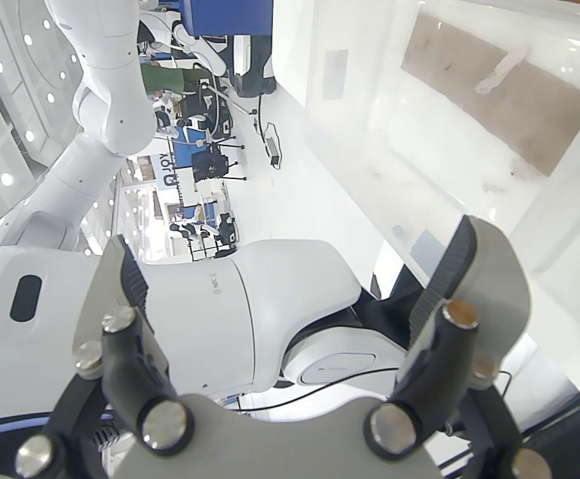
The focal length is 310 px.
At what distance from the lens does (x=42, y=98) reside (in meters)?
4.986

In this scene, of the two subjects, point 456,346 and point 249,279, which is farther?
point 249,279

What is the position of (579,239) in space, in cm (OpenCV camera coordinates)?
(21.7, 0.0, 23.0)

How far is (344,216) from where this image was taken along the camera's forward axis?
193.3cm

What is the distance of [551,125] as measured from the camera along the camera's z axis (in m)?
0.228

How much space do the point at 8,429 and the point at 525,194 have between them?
1.722ft

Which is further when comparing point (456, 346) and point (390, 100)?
point (390, 100)

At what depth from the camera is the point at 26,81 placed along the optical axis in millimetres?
4563

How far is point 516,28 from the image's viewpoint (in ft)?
0.754

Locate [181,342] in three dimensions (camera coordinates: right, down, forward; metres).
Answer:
(-0.140, 0.138, 0.415)

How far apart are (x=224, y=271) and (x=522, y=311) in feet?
1.484

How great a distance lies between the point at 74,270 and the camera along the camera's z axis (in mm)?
408

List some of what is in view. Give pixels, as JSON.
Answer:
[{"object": "clear tray", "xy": [369, 117]}]

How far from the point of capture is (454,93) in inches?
11.60

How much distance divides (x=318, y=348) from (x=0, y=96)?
6207mm

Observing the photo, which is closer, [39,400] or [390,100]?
[39,400]

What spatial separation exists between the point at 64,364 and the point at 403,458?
38.2 cm

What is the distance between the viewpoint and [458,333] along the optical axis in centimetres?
7.7
